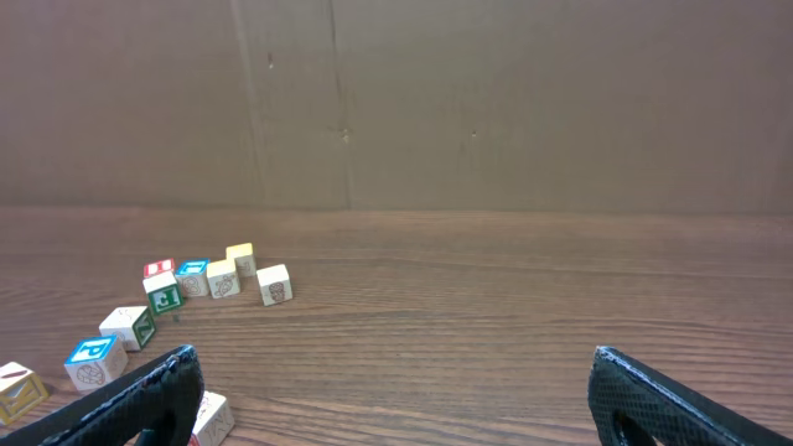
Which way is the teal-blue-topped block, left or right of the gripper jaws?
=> left
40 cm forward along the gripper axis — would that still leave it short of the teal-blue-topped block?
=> no
